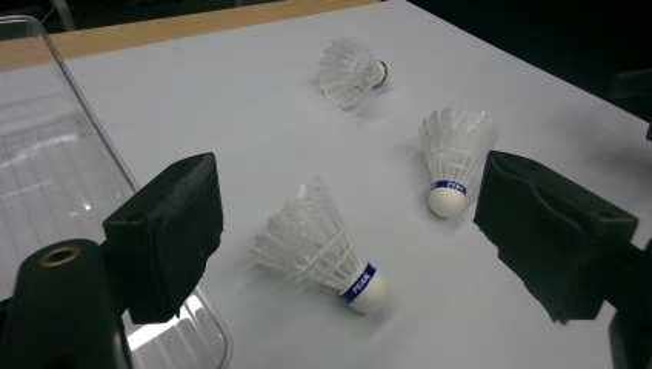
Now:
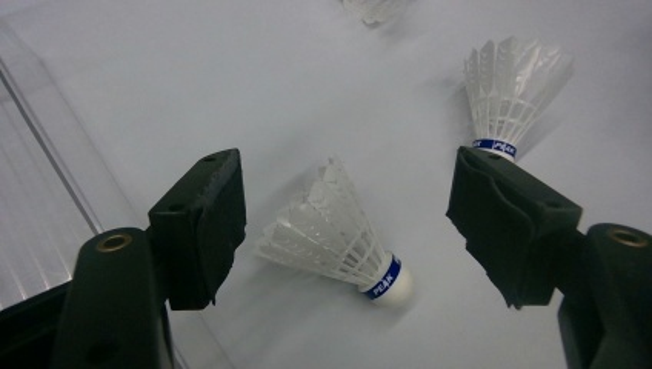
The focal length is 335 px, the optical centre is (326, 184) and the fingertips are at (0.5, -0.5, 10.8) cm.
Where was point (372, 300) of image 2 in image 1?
[351, 303]
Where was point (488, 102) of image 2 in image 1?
[439, 153]
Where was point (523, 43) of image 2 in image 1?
[457, 111]
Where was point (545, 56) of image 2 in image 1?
[474, 119]
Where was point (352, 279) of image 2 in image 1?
[333, 279]
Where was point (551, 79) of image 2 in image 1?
[482, 135]
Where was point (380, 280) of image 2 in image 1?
[357, 280]
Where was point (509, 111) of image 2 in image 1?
[456, 158]
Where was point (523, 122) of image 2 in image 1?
[467, 167]
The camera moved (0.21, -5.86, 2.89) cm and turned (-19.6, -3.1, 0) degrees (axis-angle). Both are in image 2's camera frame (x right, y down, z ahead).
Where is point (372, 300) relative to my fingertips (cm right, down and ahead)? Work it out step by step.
Match in image 1: (351, 303)
Lens distortion: small
With the camera's turn undone = (351, 303) rotated by (19.6, 3.1, 0) degrees = (368, 184)
Shift in y = 184 - 300 = -116 px
Pixels from centre = 184 - 184 = 0 px
Depth = (focal length · move down - pixels from centre · move ahead) / shift = (335 · (-5.86) - 0 · 2.89) / (-116) = (-1963.1 - 0) / (-116) = -1963.1 / (-116) = 16.9 cm
Right of the camera = (x - centre x) · depth / focal length = (372 - 326) · 16.9 / 335 = 2.3 cm
Down from the camera = (y - centre y) · depth / focal length = (300 - 184) · 16.9 / 335 = 5.9 cm
Offset = (right, down, depth) - fingertips = (2.3, 5.9, 16.9) - (0.5, -0.5, 10.8) = (1.8, 6.4, 6.1) cm
Between the fingers? no
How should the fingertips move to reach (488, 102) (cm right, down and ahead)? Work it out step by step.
Match in image 1: (439, 153)
Lens distortion: small
With the camera's turn undone = (439, 153) rotated by (19.6, 3.1, 0) degrees = (472, 26)
Shift in y = 26 - 102 = -76 px
Pixels from centre = 26 - 184 = -158 px
Depth = (focal length · move down - pixels from centre · move ahead) / shift = (335 · (-5.86) - (-158) · 2.89) / (-76) = (-1963.1 - (-456.62)) / (-76) = -1506.48 / (-76) = 19.8 cm
Right of the camera = (x - centre x) · depth / focal length = (488 - 326) · 19.8 / 335 = 9.6 cm
Down from the camera = (y - centre y) · depth / focal length = (102 - 184) · 19.8 / 335 = -4.8 cm
Offset = (right, down, depth) - fingertips = (9.6, -4.8, 19.8) - (0.5, -0.5, 10.8) = (9.1, -4.3, 9.0) cm
Between the fingers? no
